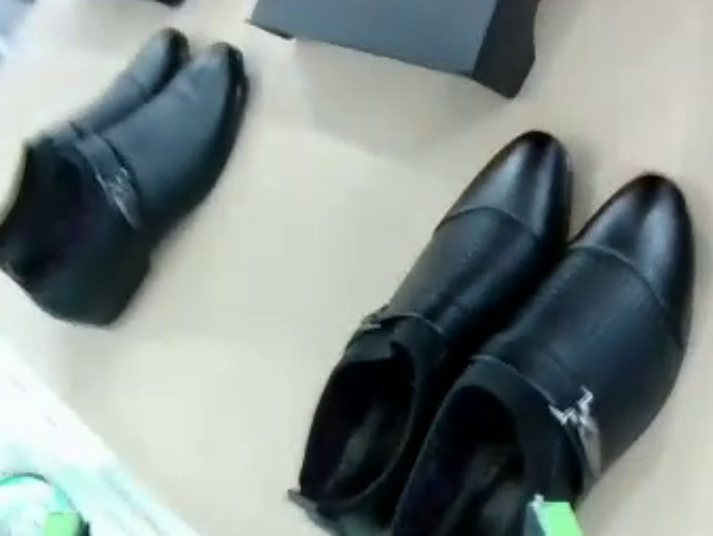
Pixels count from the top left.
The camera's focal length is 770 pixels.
How far is the spot at (593, 111) from me, looking through this camera? I need it in centimetres. Number only.
48.5
I'm checking: the spot at (540, 282) further than 60 centimeters from the camera? Write 1 for yes and 0 for no.
0
Going by depth from the camera, is the spot at (692, 34) the nearer one relative to the spot at (252, 77)? Write 1 for yes and 0 for no.
1
Determine whether the spot at (559, 397) or the spot at (595, 136) is closer to the camera.
spot at (559, 397)
